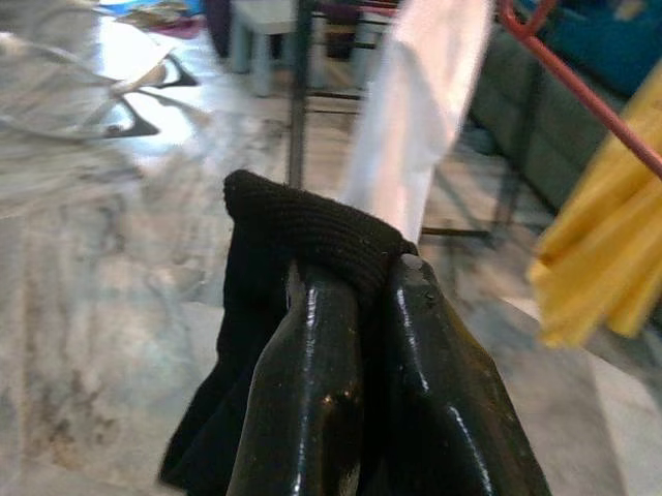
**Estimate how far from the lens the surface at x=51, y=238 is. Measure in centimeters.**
106.4 cm

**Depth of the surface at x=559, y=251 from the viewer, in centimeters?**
72.4 cm

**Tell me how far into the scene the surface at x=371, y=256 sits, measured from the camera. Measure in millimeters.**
80 mm

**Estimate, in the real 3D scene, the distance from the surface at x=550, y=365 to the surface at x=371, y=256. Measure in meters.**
1.024 m

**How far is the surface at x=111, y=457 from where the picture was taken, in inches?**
29.2 in

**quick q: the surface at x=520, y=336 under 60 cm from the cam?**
no

